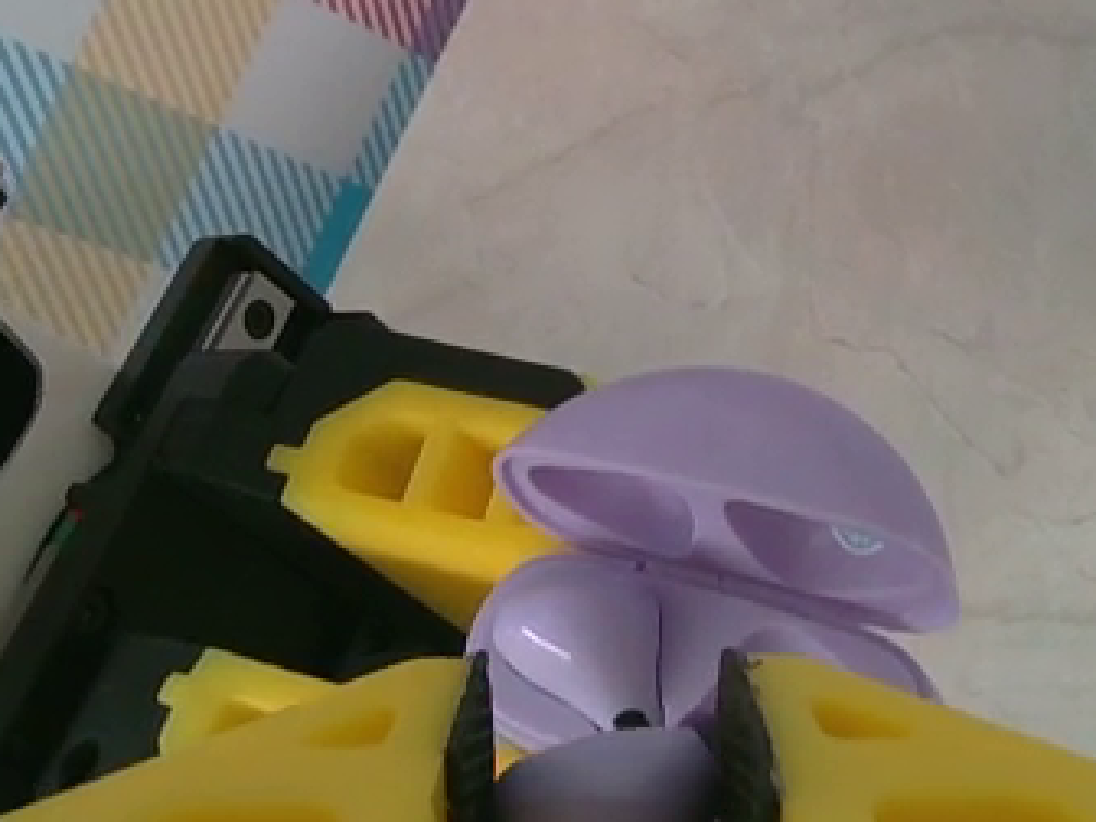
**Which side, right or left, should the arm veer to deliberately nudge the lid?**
right

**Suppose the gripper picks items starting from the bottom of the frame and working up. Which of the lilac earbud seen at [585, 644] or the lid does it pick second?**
the lid

